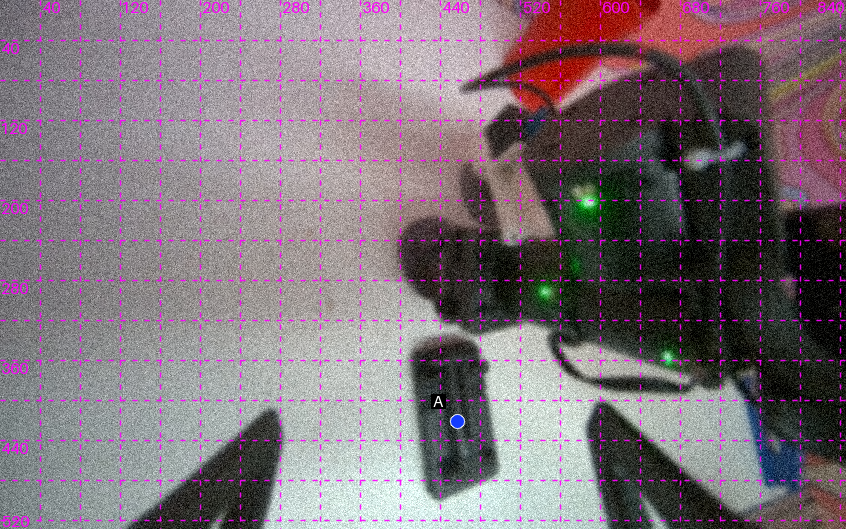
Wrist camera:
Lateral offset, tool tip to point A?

It comes to 0.028 metres to the right.

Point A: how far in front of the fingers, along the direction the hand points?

0.106 metres ahead.

